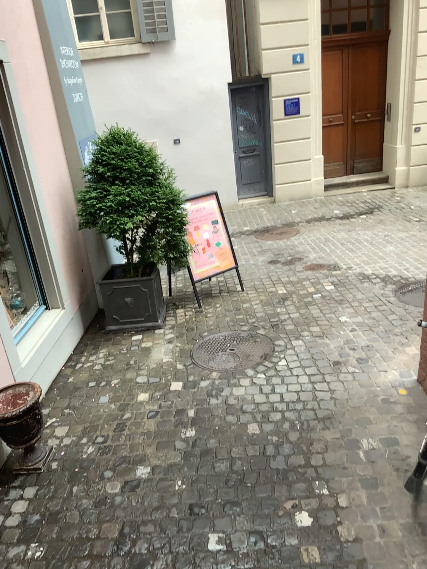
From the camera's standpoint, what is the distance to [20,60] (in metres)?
3.87

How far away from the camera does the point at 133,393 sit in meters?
3.56

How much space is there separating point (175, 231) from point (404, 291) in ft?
7.65

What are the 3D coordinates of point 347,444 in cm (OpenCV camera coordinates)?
(80, 99, 284)

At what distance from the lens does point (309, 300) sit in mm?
4766

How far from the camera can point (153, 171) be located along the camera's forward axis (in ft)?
14.3

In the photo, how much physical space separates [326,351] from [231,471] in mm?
1439

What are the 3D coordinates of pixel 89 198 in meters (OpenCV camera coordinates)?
(-1.13, -0.73, 4.33)

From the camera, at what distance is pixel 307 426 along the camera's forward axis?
3.02 m

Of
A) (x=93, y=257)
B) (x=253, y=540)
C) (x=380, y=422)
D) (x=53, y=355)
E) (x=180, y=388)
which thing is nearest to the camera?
(x=253, y=540)

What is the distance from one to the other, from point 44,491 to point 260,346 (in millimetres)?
1981

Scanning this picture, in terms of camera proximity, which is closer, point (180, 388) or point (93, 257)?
point (180, 388)

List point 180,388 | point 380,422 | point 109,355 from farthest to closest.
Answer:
1. point 109,355
2. point 180,388
3. point 380,422

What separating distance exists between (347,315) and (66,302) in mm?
2523

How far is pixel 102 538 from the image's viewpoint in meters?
2.44

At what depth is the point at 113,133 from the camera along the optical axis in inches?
168

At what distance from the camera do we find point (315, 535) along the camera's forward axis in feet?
7.60

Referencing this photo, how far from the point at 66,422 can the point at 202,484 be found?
3.81 feet

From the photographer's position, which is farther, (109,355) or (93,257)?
(93,257)

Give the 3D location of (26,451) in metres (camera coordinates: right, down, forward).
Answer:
(-1.14, 1.06, 2.92)

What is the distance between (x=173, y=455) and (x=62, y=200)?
2555 millimetres

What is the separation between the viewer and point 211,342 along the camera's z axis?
4203 mm
